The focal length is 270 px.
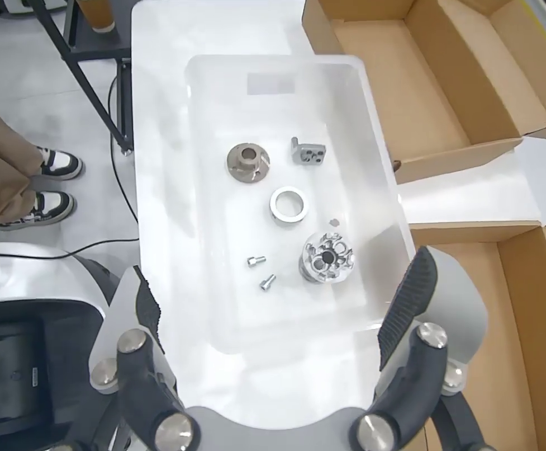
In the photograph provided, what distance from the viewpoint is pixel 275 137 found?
0.38 meters

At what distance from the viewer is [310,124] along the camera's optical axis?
388 millimetres

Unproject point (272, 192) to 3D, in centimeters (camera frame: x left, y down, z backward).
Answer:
(0.2, -3.9, -35.3)

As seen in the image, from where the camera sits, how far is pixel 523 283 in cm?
31.9

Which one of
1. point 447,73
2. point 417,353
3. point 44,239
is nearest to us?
point 417,353

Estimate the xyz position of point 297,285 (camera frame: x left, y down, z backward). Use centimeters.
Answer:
(-2.8, 7.4, -32.0)

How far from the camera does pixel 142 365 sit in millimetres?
75

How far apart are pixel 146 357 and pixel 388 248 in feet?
0.80

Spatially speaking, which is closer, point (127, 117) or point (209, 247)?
point (209, 247)

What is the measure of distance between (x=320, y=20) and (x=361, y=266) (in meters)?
0.37

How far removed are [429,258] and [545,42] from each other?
2.148 ft

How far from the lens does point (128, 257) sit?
2.996ft

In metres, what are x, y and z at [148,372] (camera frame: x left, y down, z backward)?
(0.034, 0.041, -0.074)

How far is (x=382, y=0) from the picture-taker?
0.45 metres

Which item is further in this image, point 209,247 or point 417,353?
point 209,247

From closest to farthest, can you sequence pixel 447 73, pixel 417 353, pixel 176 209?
pixel 417 353 < pixel 176 209 < pixel 447 73

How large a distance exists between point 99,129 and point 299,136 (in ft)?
3.29

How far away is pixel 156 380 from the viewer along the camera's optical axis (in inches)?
2.86

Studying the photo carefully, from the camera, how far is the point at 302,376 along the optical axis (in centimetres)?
29.1

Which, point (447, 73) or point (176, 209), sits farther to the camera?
point (447, 73)

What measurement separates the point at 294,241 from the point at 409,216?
6.62 inches

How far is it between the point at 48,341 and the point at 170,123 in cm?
56.2

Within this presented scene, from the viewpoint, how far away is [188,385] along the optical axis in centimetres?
27.8
